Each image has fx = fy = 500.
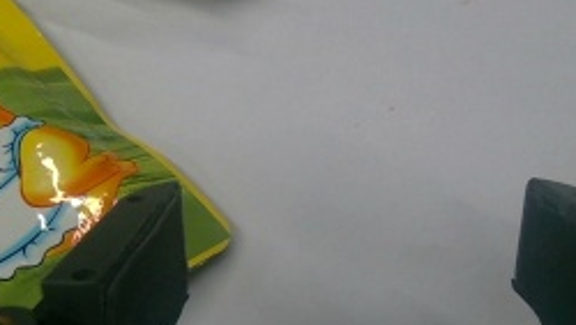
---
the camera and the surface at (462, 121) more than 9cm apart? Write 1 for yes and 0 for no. 1
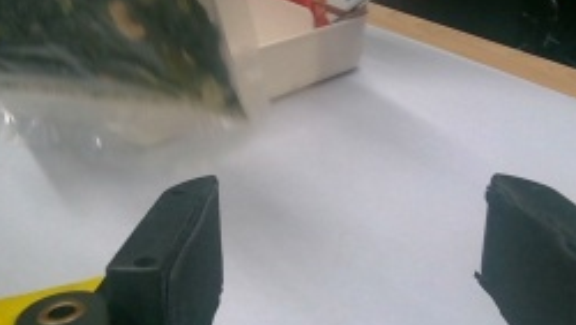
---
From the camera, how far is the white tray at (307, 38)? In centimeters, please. 37.9
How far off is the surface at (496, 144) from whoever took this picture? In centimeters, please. 33.3
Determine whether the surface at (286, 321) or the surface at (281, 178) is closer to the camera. surface at (286, 321)
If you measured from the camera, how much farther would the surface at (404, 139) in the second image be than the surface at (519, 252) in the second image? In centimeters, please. 25.9
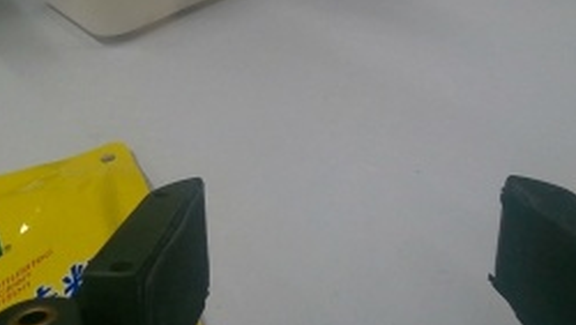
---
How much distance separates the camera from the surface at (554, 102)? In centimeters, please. 24.1
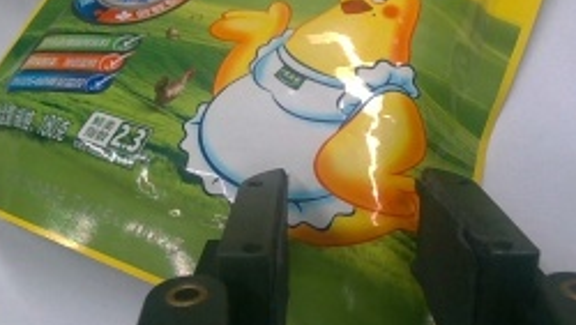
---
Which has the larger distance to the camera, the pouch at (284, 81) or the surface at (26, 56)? surface at (26, 56)
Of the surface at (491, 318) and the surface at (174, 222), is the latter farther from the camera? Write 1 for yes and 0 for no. 1
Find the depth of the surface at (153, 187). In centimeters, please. 11.1
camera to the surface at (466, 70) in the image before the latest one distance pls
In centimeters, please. 27.0
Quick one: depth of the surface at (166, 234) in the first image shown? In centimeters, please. 8.6
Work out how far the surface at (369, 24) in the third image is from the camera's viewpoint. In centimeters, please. 32.0
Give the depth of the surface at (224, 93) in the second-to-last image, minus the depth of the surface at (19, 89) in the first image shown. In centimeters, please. 12.0
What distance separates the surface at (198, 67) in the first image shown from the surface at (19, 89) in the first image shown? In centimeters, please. 5.9
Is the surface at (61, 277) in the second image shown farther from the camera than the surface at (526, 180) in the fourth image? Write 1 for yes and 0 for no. 1
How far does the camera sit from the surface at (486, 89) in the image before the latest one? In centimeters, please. 25.6
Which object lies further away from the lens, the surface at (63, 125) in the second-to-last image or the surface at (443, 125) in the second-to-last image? surface at (63, 125) in the second-to-last image
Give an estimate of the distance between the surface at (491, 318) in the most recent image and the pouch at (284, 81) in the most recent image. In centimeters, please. 7.2
